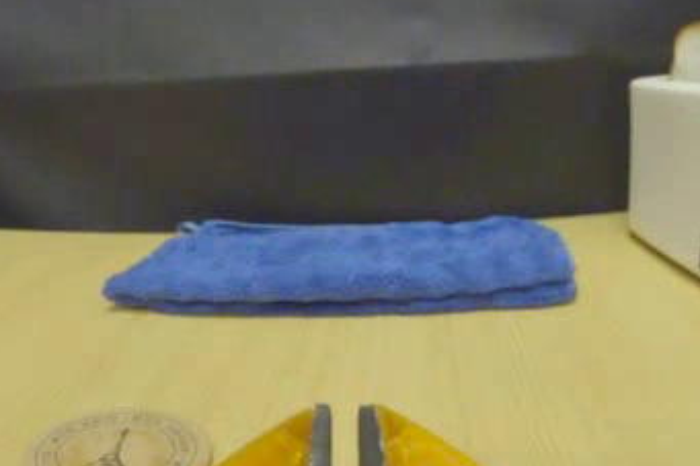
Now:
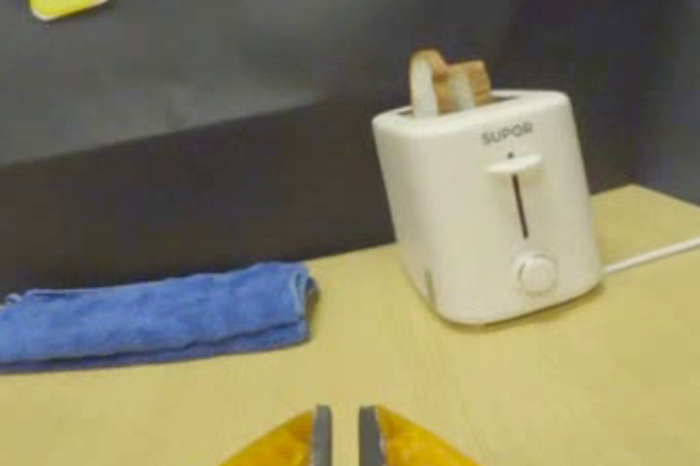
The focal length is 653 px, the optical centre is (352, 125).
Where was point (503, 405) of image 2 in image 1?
out of view
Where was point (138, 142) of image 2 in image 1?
[365, 73]
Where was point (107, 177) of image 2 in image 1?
[320, 106]
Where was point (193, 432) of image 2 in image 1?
[502, 387]
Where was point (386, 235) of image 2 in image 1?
[617, 202]
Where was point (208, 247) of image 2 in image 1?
[416, 194]
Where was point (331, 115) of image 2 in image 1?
[582, 73]
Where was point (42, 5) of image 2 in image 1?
out of view
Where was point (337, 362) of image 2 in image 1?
[622, 322]
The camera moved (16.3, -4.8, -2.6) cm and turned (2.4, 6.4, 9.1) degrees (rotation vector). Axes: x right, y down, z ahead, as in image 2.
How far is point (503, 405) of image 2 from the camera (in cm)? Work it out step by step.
Match in image 1: out of view, so can't triangulate
Depth ≈ 31.2 cm
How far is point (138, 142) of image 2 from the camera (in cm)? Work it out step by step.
Match in image 1: (365, 73)
Lens distortion: too large to triangulate
Depth ≈ 67.4 cm
